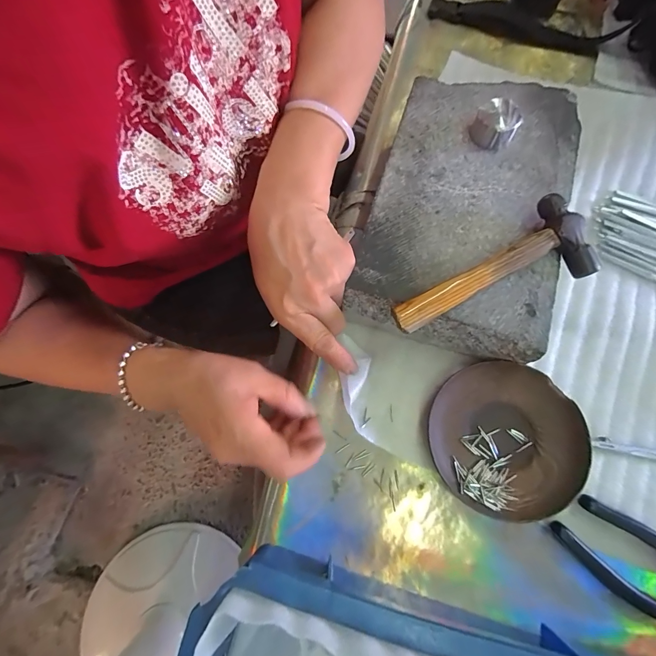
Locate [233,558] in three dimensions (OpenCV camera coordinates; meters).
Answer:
(-0.205, 0.498, 0.730)

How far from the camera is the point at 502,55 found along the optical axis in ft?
1.356

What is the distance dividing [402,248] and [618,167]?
0.266 metres

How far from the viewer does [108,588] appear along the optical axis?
0.708 meters

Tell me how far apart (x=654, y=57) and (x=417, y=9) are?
0.893 feet

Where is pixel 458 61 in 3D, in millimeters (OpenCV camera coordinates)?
(151, -309, 401)

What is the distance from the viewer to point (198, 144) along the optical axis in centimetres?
21.6

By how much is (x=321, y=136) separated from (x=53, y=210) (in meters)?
0.181

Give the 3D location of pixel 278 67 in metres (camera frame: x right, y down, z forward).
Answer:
(-0.034, -0.179, 0.235)

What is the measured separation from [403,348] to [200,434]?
0.591ft

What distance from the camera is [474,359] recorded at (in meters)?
0.298

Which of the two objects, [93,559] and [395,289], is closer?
[395,289]

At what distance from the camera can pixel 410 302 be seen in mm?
242

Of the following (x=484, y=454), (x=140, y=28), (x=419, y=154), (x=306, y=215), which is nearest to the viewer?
(x=140, y=28)

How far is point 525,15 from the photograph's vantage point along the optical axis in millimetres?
415

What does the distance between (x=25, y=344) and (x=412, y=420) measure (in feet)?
1.067

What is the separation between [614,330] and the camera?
0.988 feet

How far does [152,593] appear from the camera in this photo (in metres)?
0.657

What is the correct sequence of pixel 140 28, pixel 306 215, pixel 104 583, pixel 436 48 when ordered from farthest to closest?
pixel 104 583 → pixel 436 48 → pixel 306 215 → pixel 140 28

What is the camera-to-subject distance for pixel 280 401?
253 mm

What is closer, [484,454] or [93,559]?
[484,454]

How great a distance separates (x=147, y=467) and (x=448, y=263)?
0.841 metres

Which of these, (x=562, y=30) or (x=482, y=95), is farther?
(x=562, y=30)
